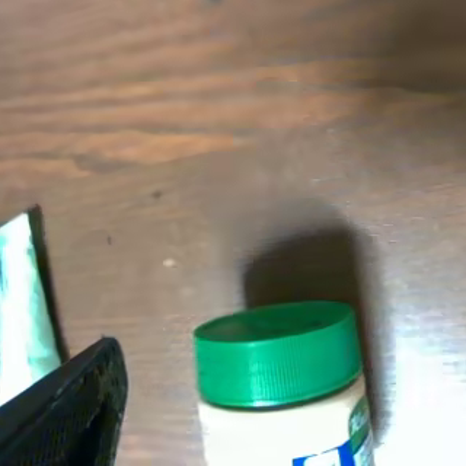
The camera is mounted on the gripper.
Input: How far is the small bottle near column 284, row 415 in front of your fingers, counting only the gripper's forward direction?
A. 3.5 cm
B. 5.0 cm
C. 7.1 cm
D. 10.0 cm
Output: A
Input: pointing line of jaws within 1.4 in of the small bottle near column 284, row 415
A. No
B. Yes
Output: A
